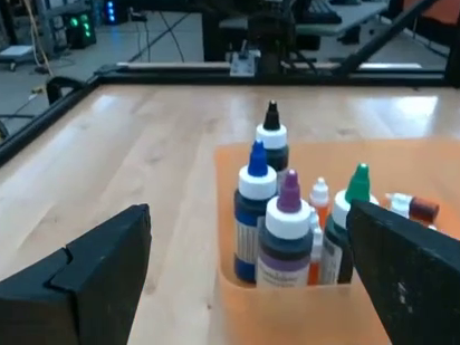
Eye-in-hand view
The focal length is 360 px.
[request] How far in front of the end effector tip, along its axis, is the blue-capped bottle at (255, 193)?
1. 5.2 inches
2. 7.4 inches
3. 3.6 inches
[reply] 1. 5.2 inches
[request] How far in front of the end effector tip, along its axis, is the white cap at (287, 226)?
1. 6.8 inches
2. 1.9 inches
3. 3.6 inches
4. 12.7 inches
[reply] 3. 3.6 inches
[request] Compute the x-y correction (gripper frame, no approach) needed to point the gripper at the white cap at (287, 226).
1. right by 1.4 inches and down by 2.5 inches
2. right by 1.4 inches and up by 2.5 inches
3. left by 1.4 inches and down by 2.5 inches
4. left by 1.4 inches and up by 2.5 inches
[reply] 1. right by 1.4 inches and down by 2.5 inches
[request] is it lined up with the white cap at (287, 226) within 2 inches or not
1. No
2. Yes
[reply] 1. No
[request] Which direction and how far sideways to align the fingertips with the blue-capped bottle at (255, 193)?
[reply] right by 0.8 inches
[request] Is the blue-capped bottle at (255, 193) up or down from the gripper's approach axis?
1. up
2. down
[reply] 2. down
